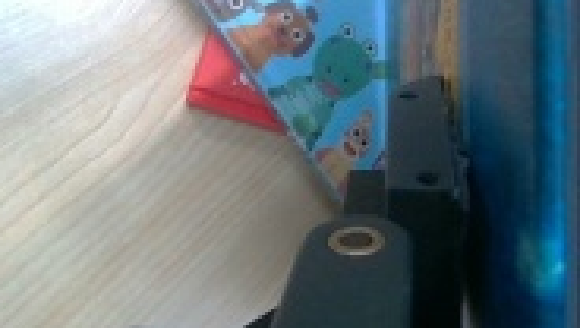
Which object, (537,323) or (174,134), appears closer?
(537,323)

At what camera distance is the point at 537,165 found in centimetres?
6.1

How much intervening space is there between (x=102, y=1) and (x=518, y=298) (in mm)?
292

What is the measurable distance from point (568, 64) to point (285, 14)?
0.916ft

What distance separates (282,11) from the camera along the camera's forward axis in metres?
0.329

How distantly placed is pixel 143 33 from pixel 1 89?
2.48 inches

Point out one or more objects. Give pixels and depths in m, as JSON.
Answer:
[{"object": "red book", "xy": [228, 86], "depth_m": 0.332}]

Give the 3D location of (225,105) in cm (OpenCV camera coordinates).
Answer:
(-2.9, -2.8, 33.2)

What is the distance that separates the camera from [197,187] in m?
0.339

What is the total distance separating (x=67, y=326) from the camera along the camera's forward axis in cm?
32.2

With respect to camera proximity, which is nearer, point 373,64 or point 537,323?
point 537,323

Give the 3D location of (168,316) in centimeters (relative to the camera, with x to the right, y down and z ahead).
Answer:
(-5.4, 7.0, 33.5)

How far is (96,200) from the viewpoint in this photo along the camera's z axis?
325 millimetres

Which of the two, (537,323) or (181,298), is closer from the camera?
(537,323)

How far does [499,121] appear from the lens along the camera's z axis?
0.242ft

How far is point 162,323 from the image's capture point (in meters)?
0.334

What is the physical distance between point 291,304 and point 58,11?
11.15 inches

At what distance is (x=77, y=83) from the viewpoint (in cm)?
32.2
